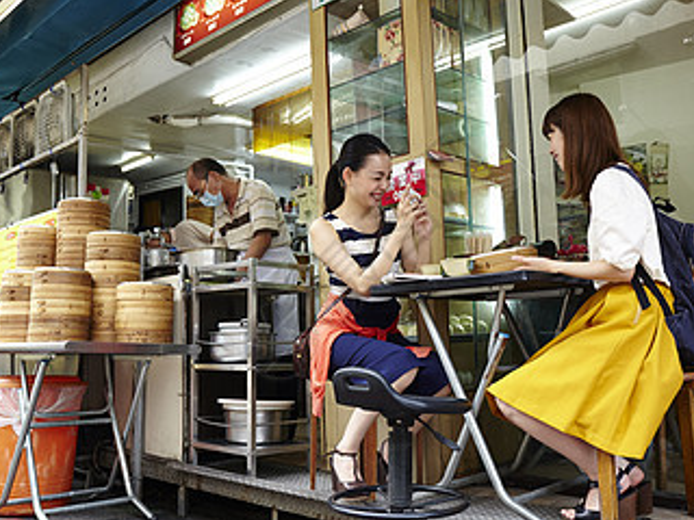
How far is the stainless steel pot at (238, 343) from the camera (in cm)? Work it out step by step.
Opposite edges: (208, 344), (273, 336)
True size: about 35.8 cm
Size in pixels = sqrt((273 - 208)^2 + (344 - 336)^2) = 65 px
Focal length: about 700 px
Distance from the camera = focal length * true size / size in pixels = 700 * 35.8 / 65 = 385.5 cm
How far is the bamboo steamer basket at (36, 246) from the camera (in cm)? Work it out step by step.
Opposite edges: (35, 224), (35, 268)
True size: about 28.3 cm
Size in pixels = 268 - 224 = 44 px
Distance from the camera = focal length * true size / size in pixels = 700 * 28.3 / 44 = 450.2 cm
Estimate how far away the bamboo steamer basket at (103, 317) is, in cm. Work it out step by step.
Opposite edges: (104, 286), (103, 342)
True size: about 32.0 cm
Size in pixels = sqrt((104 - 103)^2 + (342 - 286)^2) = 56 px
Distance from the camera = focal length * true size / size in pixels = 700 * 32.0 / 56 = 400.0 cm
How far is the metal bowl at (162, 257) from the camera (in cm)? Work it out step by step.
Opposite edges: (144, 258), (176, 255)
True size: about 21.2 cm
Size in pixels = sqrt((176 - 144)^2 + (258 - 255)^2) = 32 px
Distance from the camera = focal length * true size / size in pixels = 700 * 21.2 / 32 = 463.8 cm
